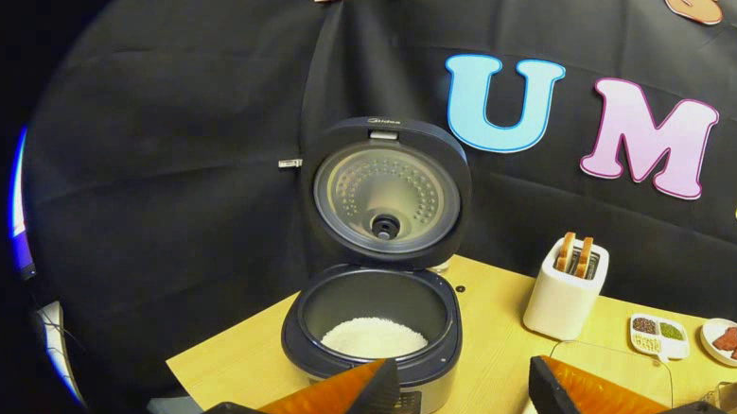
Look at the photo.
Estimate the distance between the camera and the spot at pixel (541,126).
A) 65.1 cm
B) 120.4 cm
A
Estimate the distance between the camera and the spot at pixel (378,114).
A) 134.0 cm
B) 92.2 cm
B
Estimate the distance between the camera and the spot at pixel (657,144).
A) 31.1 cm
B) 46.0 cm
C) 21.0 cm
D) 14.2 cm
B
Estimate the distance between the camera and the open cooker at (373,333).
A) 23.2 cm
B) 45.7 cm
B
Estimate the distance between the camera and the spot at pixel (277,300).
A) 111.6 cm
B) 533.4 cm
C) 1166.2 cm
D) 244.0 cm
A
